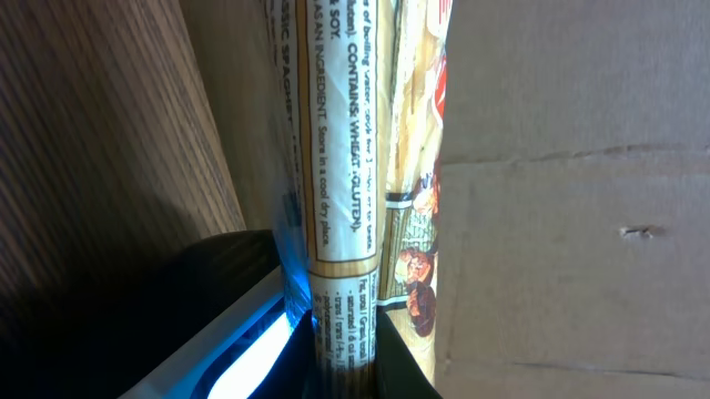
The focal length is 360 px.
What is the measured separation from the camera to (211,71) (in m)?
0.200

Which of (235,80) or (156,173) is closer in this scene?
(156,173)

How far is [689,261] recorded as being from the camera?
180 millimetres

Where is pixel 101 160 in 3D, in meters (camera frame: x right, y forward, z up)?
(-0.099, 0.141, 0.015)

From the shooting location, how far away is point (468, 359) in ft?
0.784

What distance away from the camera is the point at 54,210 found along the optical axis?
12.4cm

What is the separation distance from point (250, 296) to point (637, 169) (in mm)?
184

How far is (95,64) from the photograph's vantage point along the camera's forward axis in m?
0.141

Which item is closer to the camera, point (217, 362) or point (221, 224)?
point (217, 362)

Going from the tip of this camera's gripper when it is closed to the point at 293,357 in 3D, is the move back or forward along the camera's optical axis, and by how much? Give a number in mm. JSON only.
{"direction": "back", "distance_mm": 28}

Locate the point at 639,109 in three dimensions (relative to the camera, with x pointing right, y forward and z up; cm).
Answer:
(13.0, 16.1, 4.0)

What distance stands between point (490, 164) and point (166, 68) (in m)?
0.170

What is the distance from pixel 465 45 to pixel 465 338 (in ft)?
0.579

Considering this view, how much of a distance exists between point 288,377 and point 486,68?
162 mm

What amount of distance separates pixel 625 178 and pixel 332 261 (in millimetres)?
176

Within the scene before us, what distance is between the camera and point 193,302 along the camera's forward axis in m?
0.116

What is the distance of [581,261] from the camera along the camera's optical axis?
7.65 inches

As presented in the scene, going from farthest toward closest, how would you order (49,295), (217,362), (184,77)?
(184,77)
(49,295)
(217,362)

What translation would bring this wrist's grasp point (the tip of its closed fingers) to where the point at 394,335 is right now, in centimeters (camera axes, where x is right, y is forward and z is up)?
(0.9, -1.8, 0.6)

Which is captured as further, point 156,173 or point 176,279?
point 156,173

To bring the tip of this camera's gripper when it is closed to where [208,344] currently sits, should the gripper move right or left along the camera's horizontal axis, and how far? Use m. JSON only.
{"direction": "left", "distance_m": 0.039}

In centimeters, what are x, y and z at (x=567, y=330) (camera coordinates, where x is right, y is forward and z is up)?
(12.8, 21.2, -7.9)

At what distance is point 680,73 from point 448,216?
11.9cm

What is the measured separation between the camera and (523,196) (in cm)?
18.9

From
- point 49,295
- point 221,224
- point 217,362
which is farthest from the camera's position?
point 221,224

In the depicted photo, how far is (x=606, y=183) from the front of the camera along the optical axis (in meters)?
0.176

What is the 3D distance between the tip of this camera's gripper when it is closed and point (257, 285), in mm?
36
